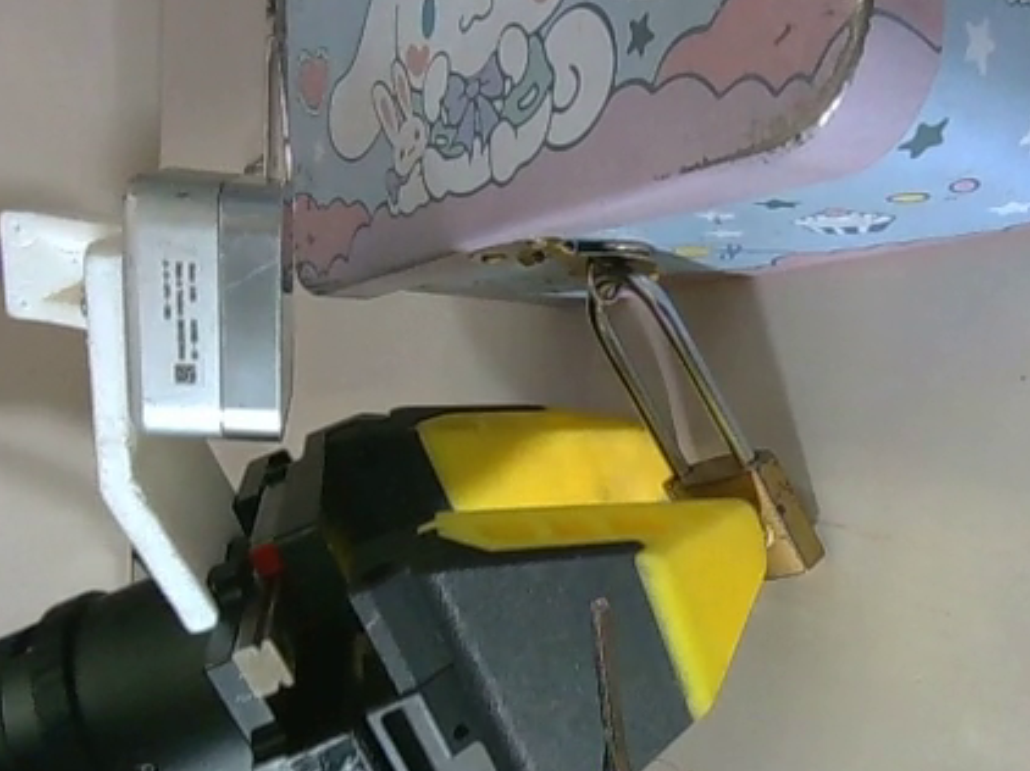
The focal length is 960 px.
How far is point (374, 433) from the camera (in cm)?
21.6
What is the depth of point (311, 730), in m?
0.161
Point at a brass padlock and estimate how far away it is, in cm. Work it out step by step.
Position in the image: (745, 474)
Endpoints: (587, 273), (790, 575)
Span in pixels = sqrt((790 - 587)^2 + (575 - 273)^2) = 364 px
True span ≈ 7.5 cm
Distance from the camera = focal length * true span / span in pixels = 960 * 7.5 / 364 = 19.8 cm
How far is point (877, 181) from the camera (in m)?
0.134
